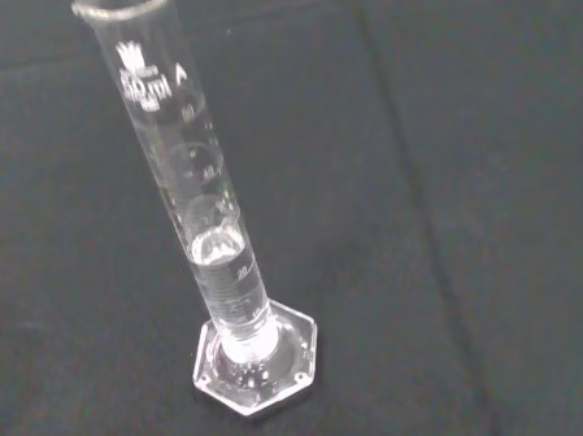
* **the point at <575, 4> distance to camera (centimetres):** 53
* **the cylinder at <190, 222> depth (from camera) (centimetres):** 29
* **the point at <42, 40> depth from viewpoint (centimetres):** 61
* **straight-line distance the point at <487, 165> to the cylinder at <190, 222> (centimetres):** 20
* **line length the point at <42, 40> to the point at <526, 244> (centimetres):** 40
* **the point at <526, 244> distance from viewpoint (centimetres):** 39
